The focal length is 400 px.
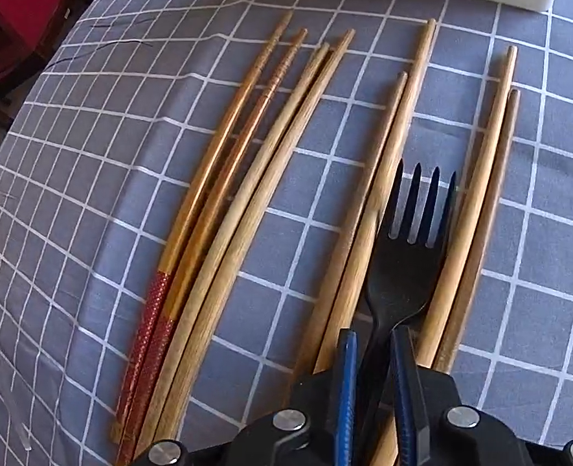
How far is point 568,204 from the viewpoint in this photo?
119 millimetres

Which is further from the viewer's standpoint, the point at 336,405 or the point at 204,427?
the point at 204,427

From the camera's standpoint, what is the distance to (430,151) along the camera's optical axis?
0.467 ft

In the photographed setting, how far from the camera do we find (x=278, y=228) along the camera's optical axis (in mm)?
155

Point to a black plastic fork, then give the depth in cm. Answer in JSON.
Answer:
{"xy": [403, 267], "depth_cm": 13.2}

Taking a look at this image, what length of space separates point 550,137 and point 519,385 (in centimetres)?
9.5

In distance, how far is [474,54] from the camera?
0.486 feet

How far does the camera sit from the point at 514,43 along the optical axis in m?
0.144

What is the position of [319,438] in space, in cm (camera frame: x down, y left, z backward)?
(4.3, -0.5, -7.5)

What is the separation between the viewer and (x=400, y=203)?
14.1cm

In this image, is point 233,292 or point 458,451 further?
point 233,292

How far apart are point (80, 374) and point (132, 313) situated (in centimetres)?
4.8

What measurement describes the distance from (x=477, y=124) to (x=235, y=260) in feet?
0.355

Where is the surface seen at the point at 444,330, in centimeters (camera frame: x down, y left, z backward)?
(3.2, -5.1, -12.1)

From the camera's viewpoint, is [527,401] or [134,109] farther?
[134,109]

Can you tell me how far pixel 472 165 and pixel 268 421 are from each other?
114 mm

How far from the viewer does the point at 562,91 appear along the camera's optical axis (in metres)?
0.130

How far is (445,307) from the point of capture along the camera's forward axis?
4.75 inches
